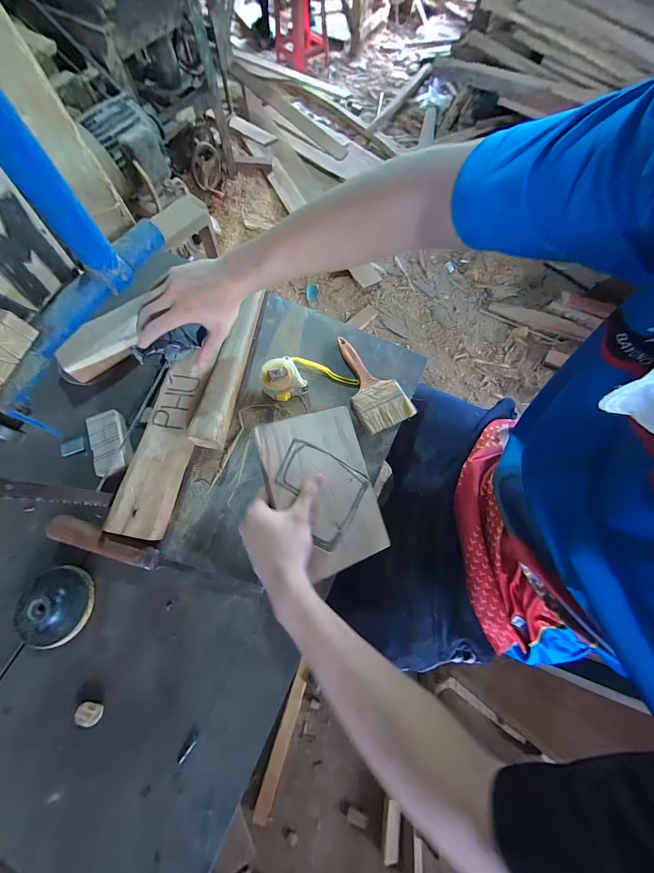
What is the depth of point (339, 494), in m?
0.394
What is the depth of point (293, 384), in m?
0.485
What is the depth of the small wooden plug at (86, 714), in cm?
34.9
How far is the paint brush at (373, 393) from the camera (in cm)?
51.1
